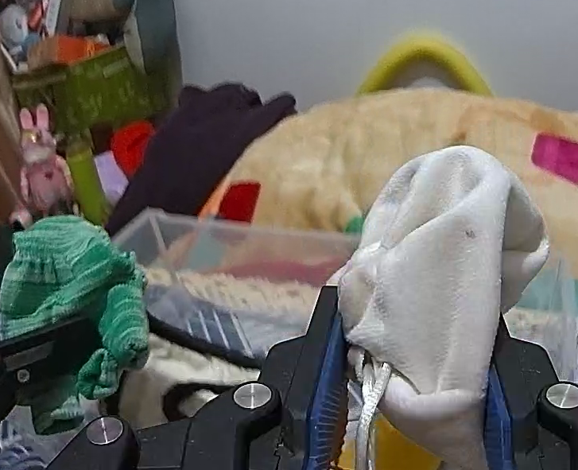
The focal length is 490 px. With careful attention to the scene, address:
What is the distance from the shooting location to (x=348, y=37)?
1443 mm

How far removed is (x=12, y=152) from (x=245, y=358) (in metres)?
1.733

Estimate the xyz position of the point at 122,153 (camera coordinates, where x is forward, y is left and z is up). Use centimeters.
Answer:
(112.3, 40.4, 18.1)

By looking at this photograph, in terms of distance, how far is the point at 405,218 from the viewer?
0.356 feet

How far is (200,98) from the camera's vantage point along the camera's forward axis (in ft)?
2.917

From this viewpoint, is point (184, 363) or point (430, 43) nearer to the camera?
point (184, 363)

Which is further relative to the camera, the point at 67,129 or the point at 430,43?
the point at 67,129

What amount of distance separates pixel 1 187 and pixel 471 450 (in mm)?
1946

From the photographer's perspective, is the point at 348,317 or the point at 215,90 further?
the point at 215,90

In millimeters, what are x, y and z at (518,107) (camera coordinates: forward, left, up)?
(680, -349, 195)

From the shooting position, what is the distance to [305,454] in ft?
0.246

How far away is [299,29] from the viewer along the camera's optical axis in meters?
1.496

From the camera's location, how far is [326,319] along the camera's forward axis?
0.353 feet

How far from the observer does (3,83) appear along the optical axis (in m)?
1.518

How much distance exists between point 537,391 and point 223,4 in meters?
1.709

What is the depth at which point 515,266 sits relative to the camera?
10.6 cm

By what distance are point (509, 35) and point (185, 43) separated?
3.720 feet
